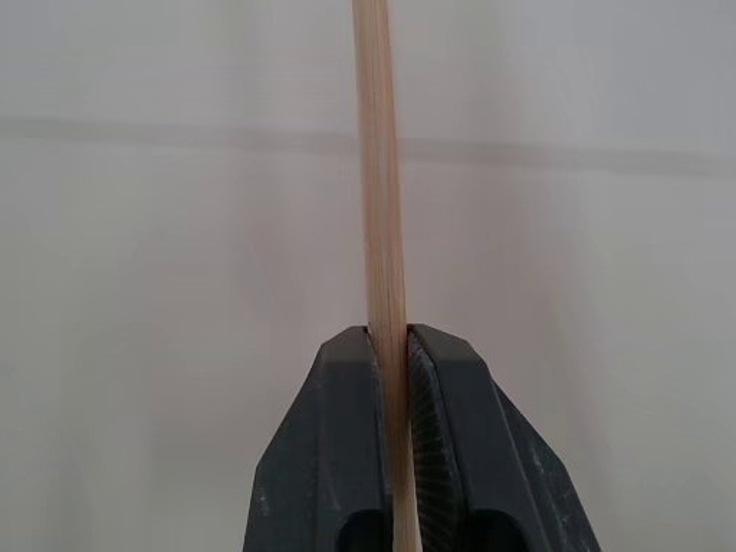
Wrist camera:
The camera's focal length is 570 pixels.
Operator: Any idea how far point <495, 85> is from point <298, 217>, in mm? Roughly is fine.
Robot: 72
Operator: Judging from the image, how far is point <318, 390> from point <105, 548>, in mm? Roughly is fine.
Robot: 77
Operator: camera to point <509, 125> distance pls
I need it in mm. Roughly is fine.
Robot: 163
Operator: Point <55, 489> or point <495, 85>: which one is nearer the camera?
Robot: point <55, 489>
